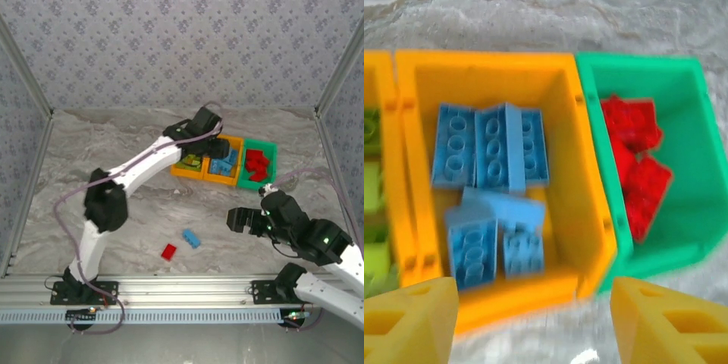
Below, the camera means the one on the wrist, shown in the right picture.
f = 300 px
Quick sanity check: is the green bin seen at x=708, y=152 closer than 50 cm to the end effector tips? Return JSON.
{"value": true}

